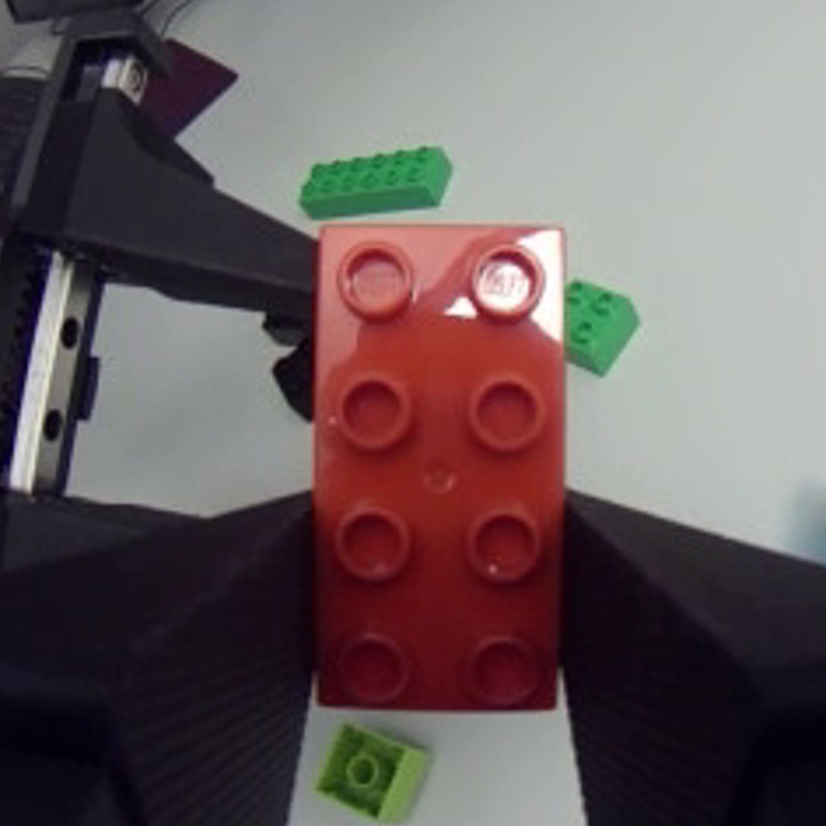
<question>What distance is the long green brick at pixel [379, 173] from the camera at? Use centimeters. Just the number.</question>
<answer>46.9</answer>
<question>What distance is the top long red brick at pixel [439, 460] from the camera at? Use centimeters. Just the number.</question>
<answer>9.5</answer>
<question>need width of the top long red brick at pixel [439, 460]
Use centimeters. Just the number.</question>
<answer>3.1</answer>
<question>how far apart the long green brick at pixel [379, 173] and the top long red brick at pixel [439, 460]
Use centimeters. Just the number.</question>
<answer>38.7</answer>
